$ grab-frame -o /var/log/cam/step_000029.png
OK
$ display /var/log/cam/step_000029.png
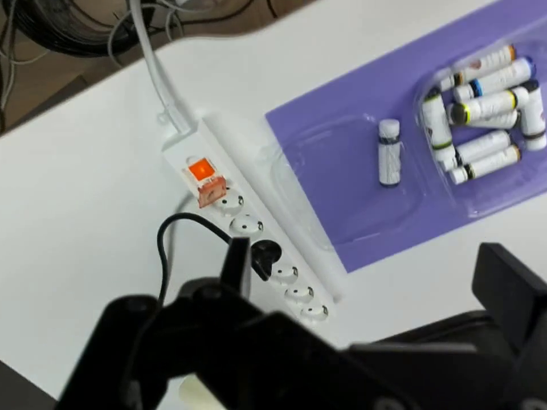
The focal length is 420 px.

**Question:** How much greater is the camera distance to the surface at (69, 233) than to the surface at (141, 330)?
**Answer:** Roughly 42.2 centimetres farther from the camera.

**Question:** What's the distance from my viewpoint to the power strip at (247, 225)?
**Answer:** The camera is 49.2 centimetres from the power strip at (247, 225).

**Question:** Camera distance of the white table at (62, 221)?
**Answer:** The white table at (62, 221) sits about 51.2 centimetres away.

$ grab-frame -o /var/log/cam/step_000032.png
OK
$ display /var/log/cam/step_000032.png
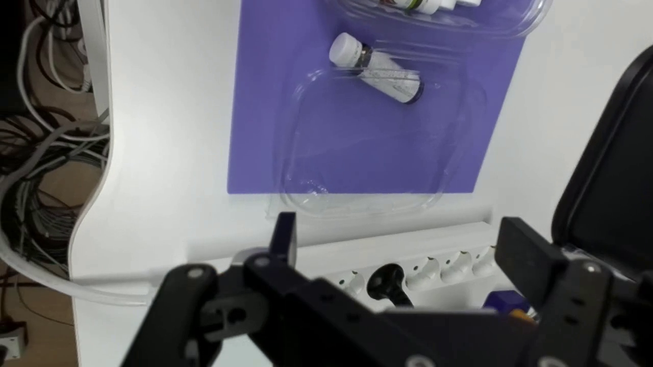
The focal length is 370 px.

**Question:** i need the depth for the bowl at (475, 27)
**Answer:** Roughly 32.1 centimetres from the viewpoint.

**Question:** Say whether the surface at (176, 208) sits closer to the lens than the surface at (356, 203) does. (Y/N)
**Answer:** Y

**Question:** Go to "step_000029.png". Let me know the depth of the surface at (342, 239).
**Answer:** 55.4 centimetres, roughly.

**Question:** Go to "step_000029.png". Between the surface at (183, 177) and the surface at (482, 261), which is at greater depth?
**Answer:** The surface at (183, 177) lies farther out.

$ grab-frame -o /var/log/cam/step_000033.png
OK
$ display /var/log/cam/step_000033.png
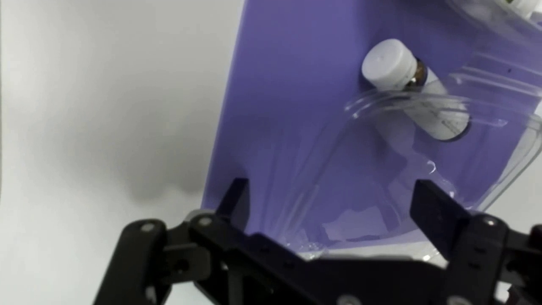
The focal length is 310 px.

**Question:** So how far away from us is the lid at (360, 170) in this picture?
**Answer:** About 19.3 centimetres.

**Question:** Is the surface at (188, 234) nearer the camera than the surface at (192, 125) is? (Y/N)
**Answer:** Y

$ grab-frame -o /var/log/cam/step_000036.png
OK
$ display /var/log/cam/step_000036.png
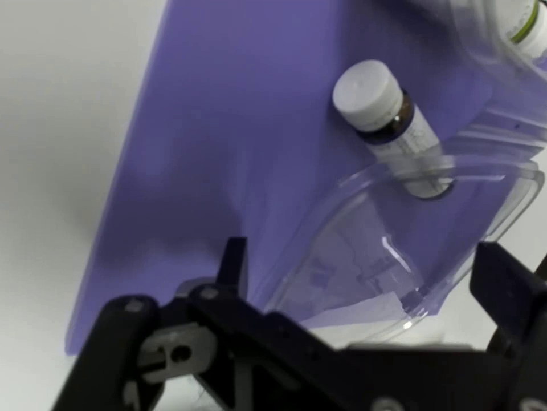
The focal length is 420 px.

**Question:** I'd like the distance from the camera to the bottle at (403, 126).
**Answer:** The bottle at (403, 126) sits about 15.6 centimetres away.

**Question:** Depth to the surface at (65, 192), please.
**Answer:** It's about 12.4 centimetres away.

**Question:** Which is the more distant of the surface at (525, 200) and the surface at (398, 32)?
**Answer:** The surface at (525, 200).

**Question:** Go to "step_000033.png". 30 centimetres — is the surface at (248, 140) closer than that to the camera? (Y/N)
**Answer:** Y

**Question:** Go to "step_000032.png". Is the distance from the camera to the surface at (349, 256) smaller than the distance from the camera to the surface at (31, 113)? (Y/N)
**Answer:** Y

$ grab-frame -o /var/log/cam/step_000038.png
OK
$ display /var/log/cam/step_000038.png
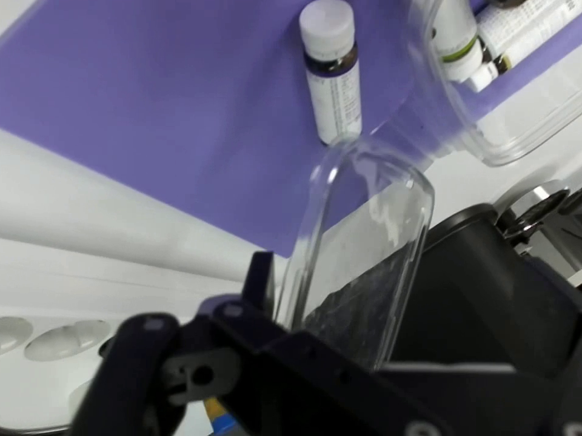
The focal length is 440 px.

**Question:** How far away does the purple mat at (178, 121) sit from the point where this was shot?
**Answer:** Estimated at 20.7 centimetres.

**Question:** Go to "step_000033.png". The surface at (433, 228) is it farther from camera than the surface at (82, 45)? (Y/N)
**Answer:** Y

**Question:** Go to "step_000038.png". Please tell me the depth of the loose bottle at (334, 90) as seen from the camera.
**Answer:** The camera is 20.4 centimetres from the loose bottle at (334, 90).

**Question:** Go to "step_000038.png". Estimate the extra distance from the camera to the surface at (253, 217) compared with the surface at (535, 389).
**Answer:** Around 21.3 centimetres deeper.

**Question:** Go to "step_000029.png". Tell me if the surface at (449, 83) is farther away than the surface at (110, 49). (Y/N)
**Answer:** N

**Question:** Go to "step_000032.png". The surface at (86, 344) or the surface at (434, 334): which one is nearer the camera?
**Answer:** The surface at (434, 334) is closest.

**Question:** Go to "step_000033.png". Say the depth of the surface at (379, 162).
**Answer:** Roughly 19.8 centimetres from the viewpoint.

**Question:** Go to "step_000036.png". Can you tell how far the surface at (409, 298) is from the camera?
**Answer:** The camera is 27.9 centimetres from the surface at (409, 298).

